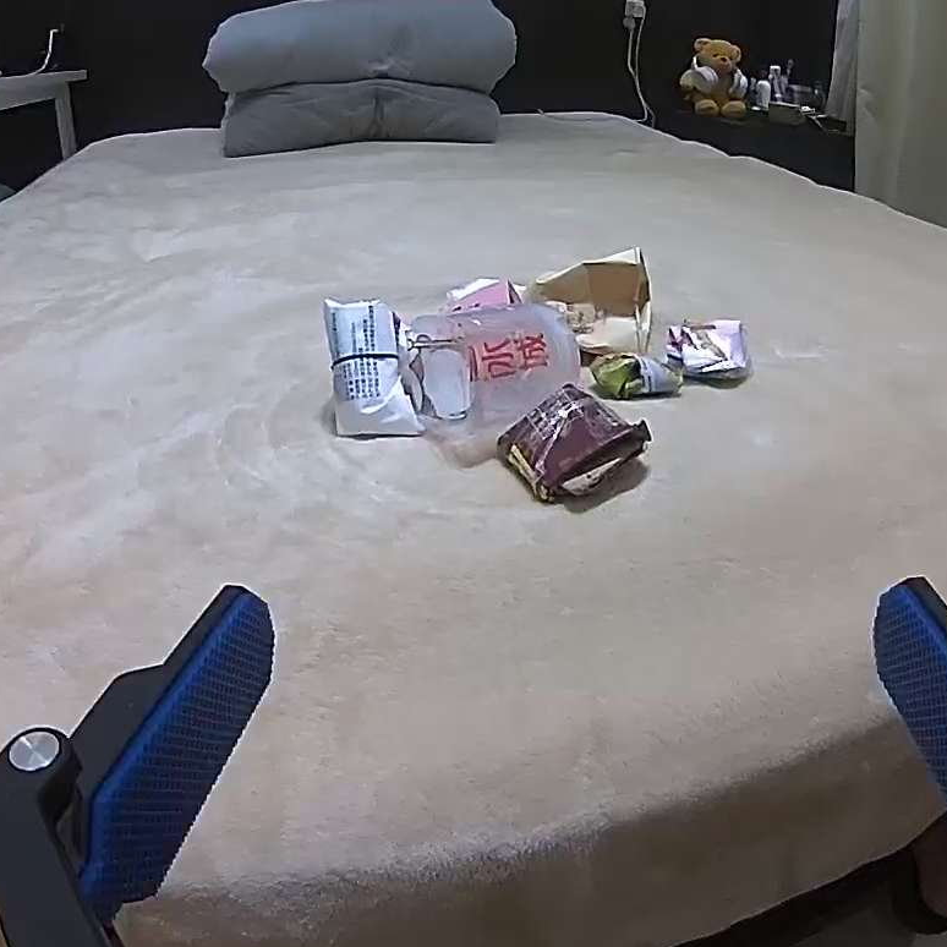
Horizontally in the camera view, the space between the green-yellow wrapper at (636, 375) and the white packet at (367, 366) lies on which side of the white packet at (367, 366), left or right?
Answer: right
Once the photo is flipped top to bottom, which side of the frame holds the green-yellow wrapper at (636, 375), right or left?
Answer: right
